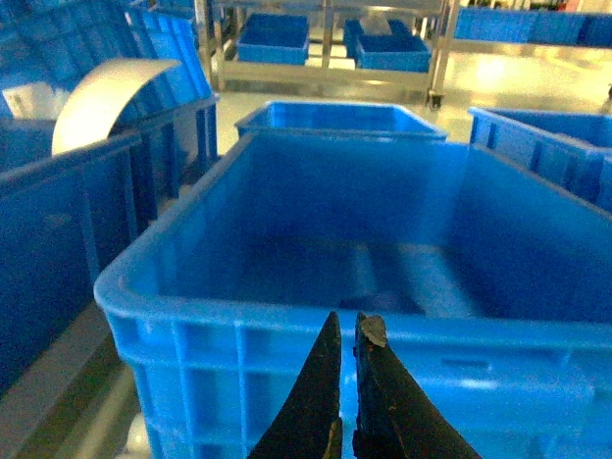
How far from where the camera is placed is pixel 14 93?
0.557 m

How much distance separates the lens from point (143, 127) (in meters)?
0.554

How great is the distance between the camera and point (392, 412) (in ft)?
0.219

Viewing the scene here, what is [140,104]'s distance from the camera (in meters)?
0.583

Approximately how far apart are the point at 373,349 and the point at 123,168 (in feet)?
1.581

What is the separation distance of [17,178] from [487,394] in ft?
1.144

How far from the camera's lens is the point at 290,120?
96.1 cm

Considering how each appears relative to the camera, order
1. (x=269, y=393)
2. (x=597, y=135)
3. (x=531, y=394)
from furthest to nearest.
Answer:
1. (x=597, y=135)
2. (x=269, y=393)
3. (x=531, y=394)

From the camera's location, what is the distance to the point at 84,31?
527 mm

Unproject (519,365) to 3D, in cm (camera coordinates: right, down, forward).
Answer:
(8.7, 5.5, 15.7)

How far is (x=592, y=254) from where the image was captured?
30.0 cm

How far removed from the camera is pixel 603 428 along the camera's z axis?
0.177 metres

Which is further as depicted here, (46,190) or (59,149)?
(59,149)

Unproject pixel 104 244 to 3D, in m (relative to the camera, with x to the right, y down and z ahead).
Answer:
(-0.231, 0.018, 0.457)

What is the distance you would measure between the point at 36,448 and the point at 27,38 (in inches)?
19.80

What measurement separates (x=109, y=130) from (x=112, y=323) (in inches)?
14.27

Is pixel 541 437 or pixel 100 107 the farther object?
pixel 100 107

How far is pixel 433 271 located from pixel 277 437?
493 millimetres

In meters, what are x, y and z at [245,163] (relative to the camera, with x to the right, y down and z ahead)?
(-0.070, -0.076, 0.461)

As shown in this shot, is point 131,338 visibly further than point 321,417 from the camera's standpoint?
Yes

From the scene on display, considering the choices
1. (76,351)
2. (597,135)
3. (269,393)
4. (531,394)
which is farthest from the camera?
(597,135)

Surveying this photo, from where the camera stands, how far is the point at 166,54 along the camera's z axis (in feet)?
2.365

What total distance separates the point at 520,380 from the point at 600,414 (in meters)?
0.059
